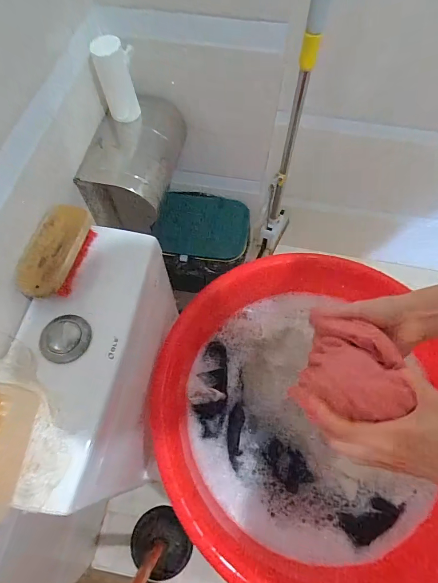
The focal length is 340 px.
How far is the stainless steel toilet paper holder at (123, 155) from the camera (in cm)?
57.0
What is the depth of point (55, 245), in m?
0.41
